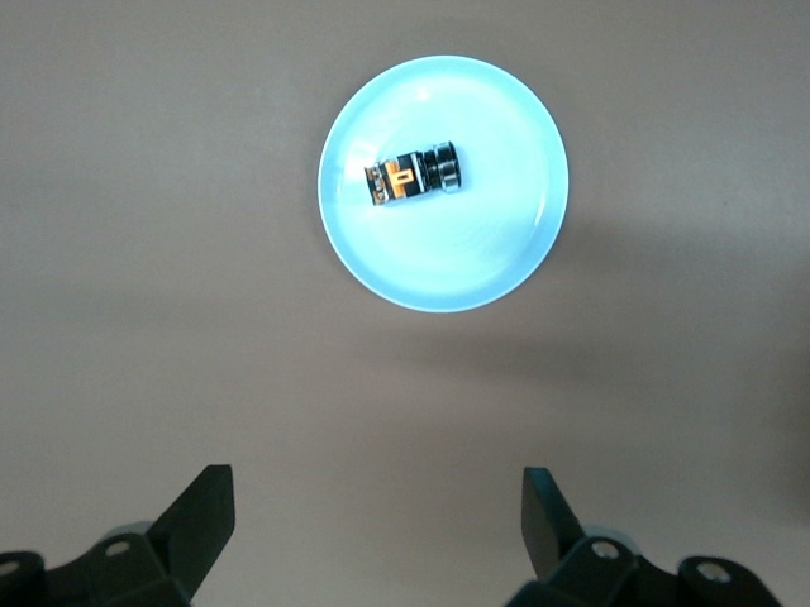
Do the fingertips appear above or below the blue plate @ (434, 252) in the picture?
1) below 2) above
1)
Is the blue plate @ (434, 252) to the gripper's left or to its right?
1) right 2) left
1)
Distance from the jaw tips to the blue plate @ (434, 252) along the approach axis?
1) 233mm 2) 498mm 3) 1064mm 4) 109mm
1)
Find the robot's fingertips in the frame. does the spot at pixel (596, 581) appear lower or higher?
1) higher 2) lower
2)
